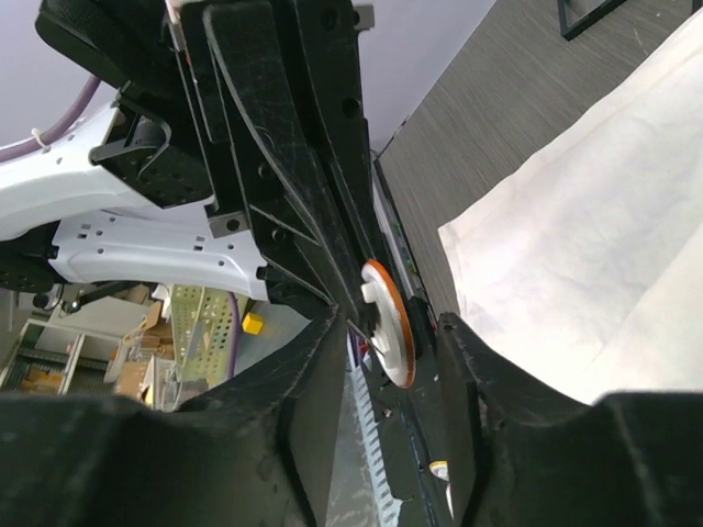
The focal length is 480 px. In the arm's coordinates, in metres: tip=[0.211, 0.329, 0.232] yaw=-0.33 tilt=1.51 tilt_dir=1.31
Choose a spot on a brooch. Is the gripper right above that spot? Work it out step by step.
Brooch: pixel (391, 326)
Going straight down, the gripper lands at: (389, 318)
Offset right in the image ~ 0.000 m
Offset up in the image ~ -0.003 m
Image right, in the arm's axes = (cos(yaw), sin(yaw)) = (cos(-0.33), sin(-0.33)) = (0.946, -0.324)
Image up, in the arm's axes = (-sin(yaw), cos(yaw)) = (0.324, 0.946)
Move = offset right * image right + offset up * image up = 0.000 * (0.946, -0.324) + (-0.003) * (0.324, 0.946) = (-0.001, -0.003) m
Goal = tip + move = (0.211, 0.329) + (-0.001, -0.003) = (0.210, 0.326) m
Length of the move = sqrt((-0.001)**2 + (-0.003)**2) = 0.003 m
Lined up (within 0.02 m)? 0.003 < 0.02, so yes
